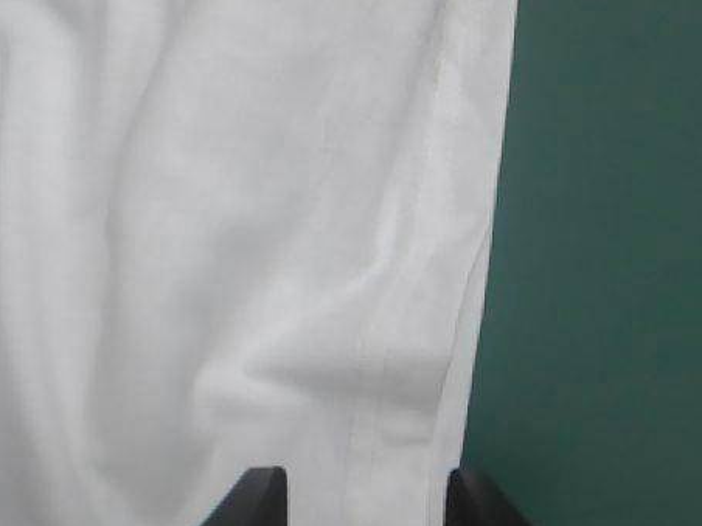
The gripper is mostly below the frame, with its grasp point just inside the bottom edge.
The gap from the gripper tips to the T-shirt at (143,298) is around 0.10 metres.
